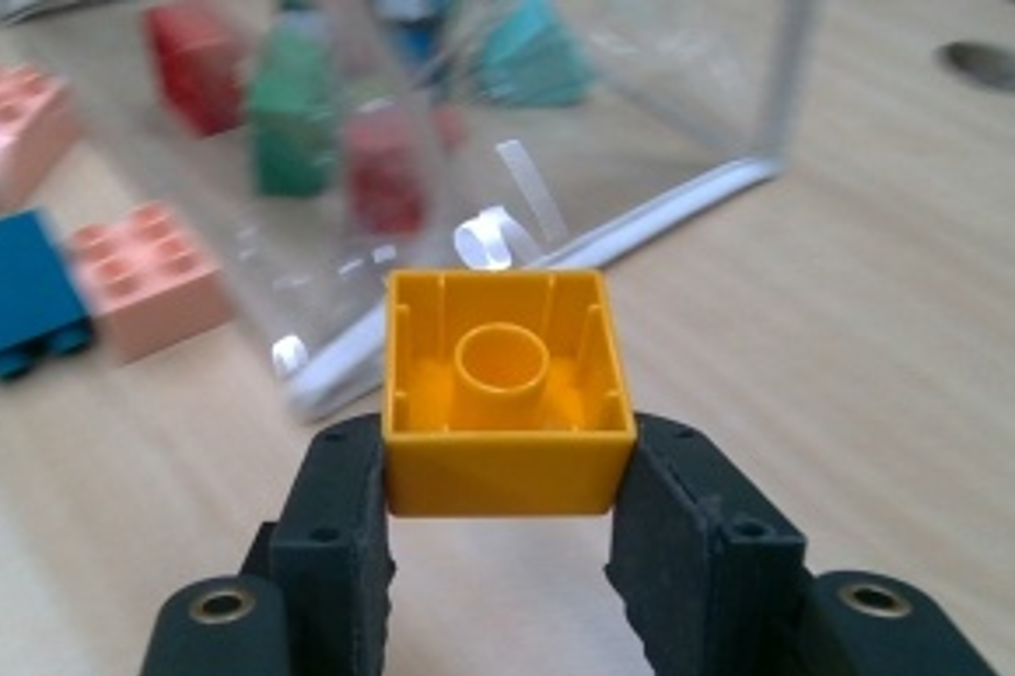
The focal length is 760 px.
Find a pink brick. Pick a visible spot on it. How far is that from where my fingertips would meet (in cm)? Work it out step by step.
Where the fingertips would meet: at (500, 465), depth ≈ 11.2 cm
Pink brick: at (145, 267), depth ≈ 19.4 cm
Forward = object depth - fingertip depth = 19.4 - 11.2 = 8.2 cm
Right of the fingertips ≈ -8.4 cm
Down from the fingertips ≈ -4.5 cm
Straight-line distance = √(forward² + right² + down²) = √(8.2² + (-8.4)² + (-4.5)²) = 12.6 cm
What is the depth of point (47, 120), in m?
0.241
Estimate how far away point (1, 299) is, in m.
0.187
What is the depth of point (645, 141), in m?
0.284
